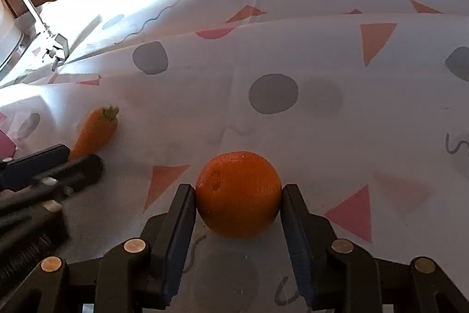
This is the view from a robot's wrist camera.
Please report the distance between the lens and the orange.
1) 18.2 cm 2) 31.2 cm 3) 10.7 cm
3)
Looking at the picture, what's the actual width of the orange?
1) 1.6 cm 2) 7.5 cm 3) 3.4 cm
3)
